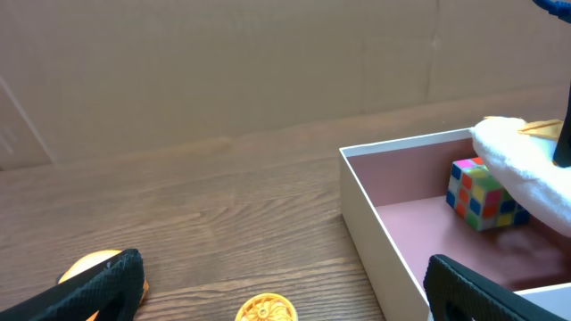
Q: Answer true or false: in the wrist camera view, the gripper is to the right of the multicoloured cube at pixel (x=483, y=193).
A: false
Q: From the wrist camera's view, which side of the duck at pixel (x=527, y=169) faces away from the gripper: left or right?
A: right
